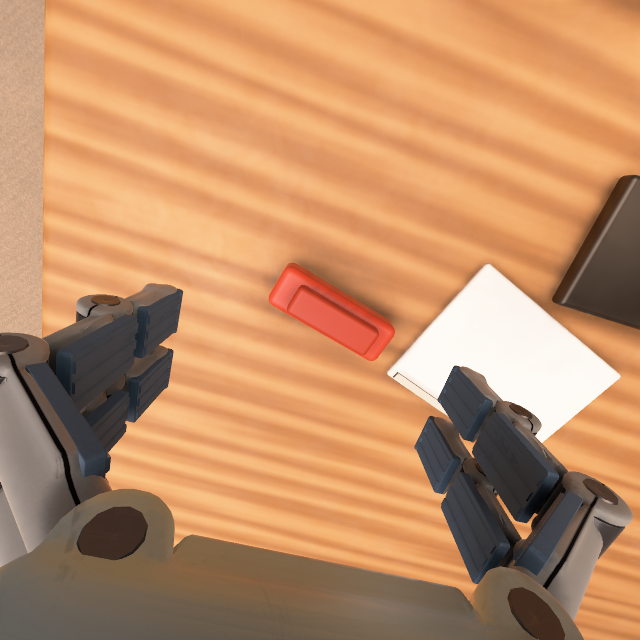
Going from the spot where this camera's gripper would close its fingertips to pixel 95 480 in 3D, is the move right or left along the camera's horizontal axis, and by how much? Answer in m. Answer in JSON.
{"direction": "left", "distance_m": 0.033}

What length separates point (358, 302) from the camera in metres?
0.336

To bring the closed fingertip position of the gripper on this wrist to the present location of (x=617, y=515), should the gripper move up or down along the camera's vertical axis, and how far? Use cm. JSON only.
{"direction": "down", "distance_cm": 2.2}

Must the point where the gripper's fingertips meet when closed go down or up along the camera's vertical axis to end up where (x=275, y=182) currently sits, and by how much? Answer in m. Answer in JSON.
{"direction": "up", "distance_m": 0.156}

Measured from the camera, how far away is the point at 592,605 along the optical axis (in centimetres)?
52.2

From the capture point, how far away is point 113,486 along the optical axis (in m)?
0.439

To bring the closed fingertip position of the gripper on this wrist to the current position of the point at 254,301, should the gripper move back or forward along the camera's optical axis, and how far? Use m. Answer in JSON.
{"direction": "forward", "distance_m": 0.203}

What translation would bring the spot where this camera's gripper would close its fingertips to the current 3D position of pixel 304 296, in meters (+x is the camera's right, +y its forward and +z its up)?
(-0.009, 0.149, 0.046)

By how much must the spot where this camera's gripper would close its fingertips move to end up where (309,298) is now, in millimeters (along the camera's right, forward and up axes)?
(-5, 149, 44)

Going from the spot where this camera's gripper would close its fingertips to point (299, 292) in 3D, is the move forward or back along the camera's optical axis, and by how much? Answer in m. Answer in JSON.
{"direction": "forward", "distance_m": 0.148}

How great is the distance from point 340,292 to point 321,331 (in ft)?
0.156

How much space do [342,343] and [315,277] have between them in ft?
0.231

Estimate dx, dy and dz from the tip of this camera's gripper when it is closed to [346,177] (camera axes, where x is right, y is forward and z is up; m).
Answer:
(0.030, 0.161, 0.160)

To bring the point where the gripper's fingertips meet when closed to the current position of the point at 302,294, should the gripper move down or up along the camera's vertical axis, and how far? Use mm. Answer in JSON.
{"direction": "up", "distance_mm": 48}

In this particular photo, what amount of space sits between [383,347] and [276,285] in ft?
0.408

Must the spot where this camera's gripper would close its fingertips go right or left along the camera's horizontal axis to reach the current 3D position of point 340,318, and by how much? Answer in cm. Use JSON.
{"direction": "right", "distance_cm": 2.4}

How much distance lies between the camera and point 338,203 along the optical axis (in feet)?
1.037

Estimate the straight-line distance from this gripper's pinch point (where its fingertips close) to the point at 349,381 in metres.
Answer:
0.245

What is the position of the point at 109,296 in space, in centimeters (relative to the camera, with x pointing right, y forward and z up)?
(-6.8, 10.4, 0.8)

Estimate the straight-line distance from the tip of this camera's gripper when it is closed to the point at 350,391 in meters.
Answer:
0.252
